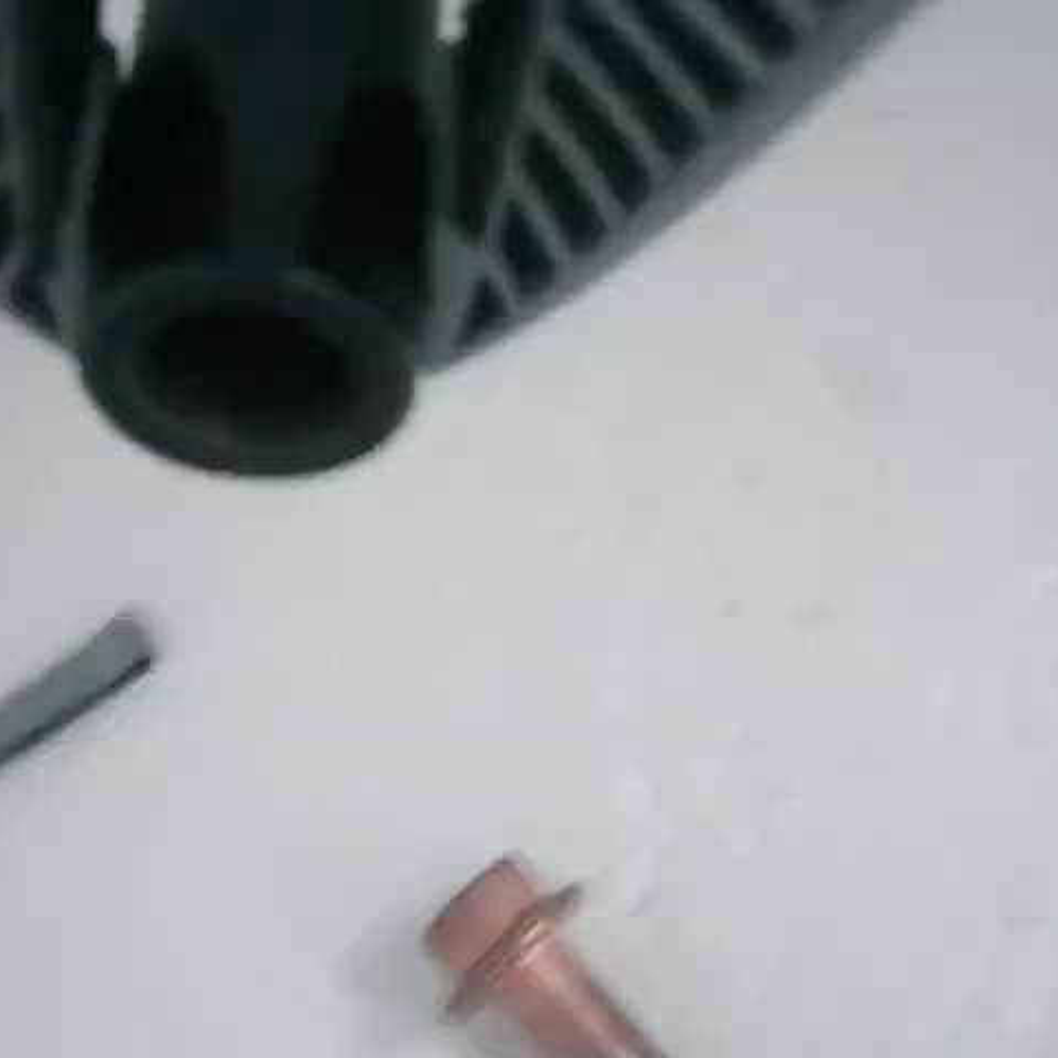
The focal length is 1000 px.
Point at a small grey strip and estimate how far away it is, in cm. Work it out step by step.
Pixel: (58, 695)
Opposite edges: (40, 676), (73, 722)
Size in pixels = √((73 - 40)² + (722 - 676)²) = 57 px
True size ≈ 1.4 cm
Distance from the camera = focal length · true size / size in pixels = 1000 · 1.4 / 57 = 24.6 cm
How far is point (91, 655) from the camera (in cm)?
24.9
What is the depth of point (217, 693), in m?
0.26
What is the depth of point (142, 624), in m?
0.25
